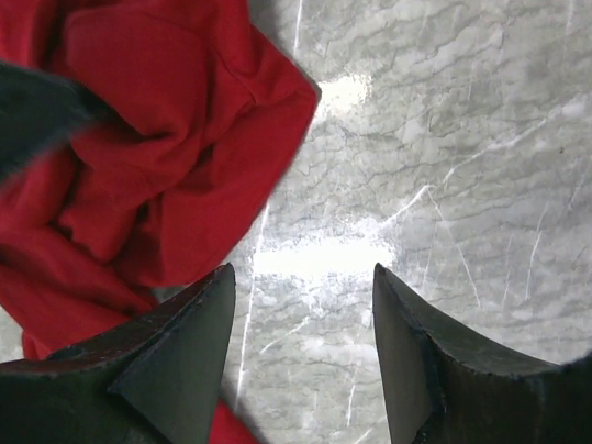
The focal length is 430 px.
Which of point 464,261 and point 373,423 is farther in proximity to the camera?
point 373,423

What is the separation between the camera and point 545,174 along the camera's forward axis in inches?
7.67

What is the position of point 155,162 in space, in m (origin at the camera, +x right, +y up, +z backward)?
(-0.073, 0.031, -0.227)

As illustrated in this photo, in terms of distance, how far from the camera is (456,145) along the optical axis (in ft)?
0.679

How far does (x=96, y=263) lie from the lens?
262 mm

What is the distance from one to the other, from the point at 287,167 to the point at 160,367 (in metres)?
0.171

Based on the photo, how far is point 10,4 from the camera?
0.875 ft

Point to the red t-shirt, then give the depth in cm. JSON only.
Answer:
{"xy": [155, 148], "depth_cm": 22.1}

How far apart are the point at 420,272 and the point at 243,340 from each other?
125mm

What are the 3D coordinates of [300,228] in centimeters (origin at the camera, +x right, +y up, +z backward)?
(0.3, -0.3, -24.9)

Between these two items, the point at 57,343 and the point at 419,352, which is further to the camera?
the point at 57,343

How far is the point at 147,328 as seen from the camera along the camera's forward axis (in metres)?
0.094

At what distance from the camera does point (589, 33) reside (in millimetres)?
176

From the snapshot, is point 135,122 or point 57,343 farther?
point 57,343

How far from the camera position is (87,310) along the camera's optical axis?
251 mm

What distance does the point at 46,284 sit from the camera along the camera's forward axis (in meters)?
0.256

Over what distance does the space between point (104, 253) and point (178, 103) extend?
0.358 feet

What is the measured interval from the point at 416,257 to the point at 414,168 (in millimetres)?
47
